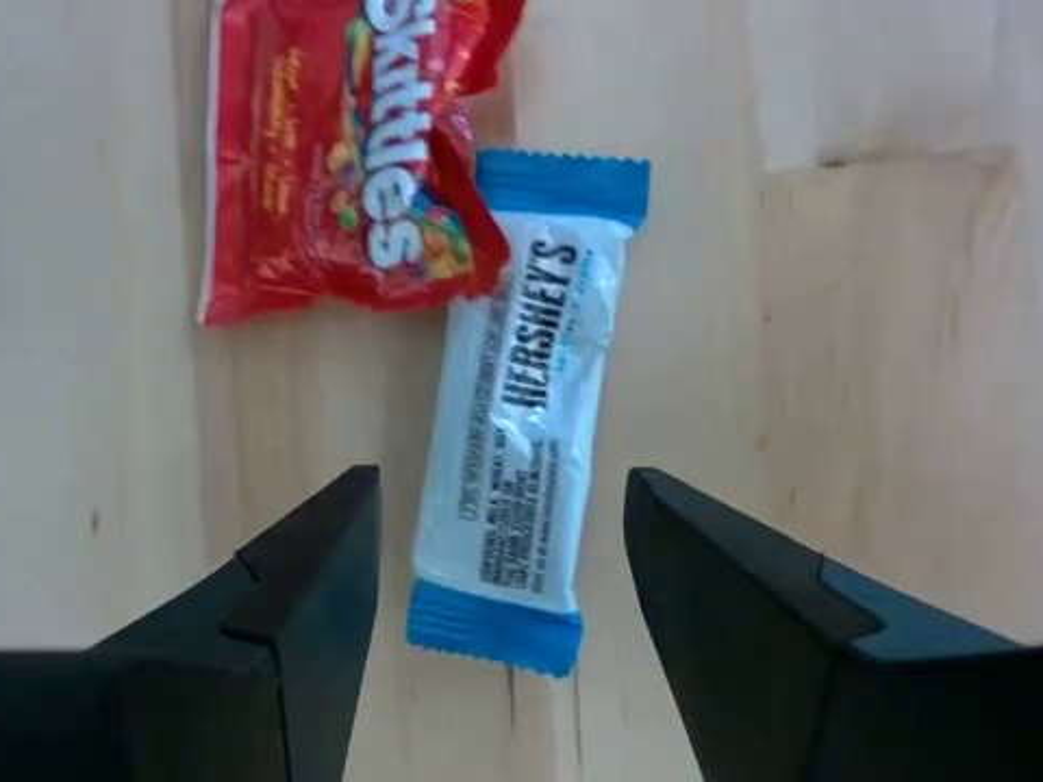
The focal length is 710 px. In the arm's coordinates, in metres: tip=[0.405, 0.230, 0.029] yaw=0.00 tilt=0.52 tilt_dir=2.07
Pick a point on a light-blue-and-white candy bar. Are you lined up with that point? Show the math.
Light-blue-and-white candy bar: at (522, 424)
Spot straight below the gripper: (541, 500)
Error right in the picture: about -0.003 m
Error up in the picture: about 0.013 m
Picture right, in the arm's axes = (cos(yaw), sin(yaw)) = (cos(0.00), sin(0.00)) = (1.000, 0.000)
Picture up, in the arm's axes = (-sin(yaw), cos(yaw)) = (0.000, 1.000)
Move = error right * picture right + error up * picture up = -0.003 * (1.000, 0.000) + 0.013 * (0.000, 1.000) = (-0.003, 0.013) m
New position = tip + move = (0.405, 0.230) + (-0.003, 0.013) = (0.402, 0.243) m
Length of the move = sqrt((-0.003)^2 + 0.013^2) = 0.013 m
Lined up (within 0.02 m)? 0.013 < 0.02, so yes
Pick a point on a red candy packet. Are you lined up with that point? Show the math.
Red candy packet: at (344, 159)
Spot straight below the gripper: (541, 500)
Error right in the picture: about -0.036 m
Error up in the picture: about 0.063 m
Picture right, in the arm's axes = (cos(yaw), sin(yaw)) = (cos(0.00), sin(0.00)) = (1.000, 0.000)
Picture up, in the arm's axes = (-sin(yaw), cos(yaw)) = (0.000, 1.000)
Move = error right * picture right + error up * picture up = -0.036 * (1.000, 0.000) + 0.063 * (0.000, 1.000) = (-0.036, 0.063) m
New position = tip + move = (0.405, 0.230) + (-0.036, 0.063) = (0.369, 0.293) m
Length of the move = sqrt((-0.036)^2 + 0.063^2) = 0.073 m
Lined up (within 0.02 m)? 0.073 >= 0.02, so no
